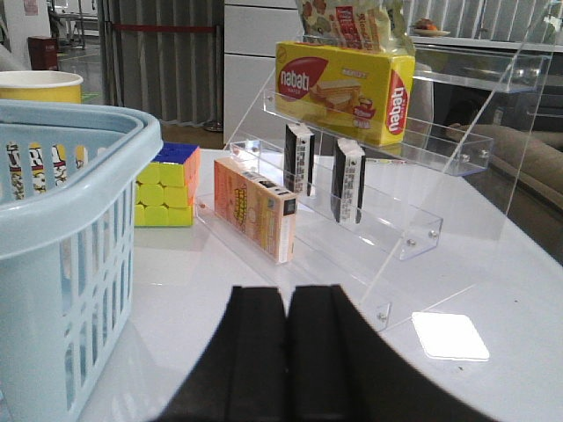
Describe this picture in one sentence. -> A dark gripper reaches over a white table that holds a clear tiered stand with small boxes on it, along with other items.
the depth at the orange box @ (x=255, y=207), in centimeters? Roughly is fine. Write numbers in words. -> fifty-one centimetres
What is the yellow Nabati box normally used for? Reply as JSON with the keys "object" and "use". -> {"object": "yellow Nabati box", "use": "holding packaged snacks"}
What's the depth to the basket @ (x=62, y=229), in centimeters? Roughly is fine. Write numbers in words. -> twenty centimetres
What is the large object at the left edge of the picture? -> It is a light blue plastic basket.
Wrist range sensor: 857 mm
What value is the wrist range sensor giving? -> 857 mm
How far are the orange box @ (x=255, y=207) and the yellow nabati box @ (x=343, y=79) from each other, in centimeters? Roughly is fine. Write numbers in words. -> seventeen centimetres
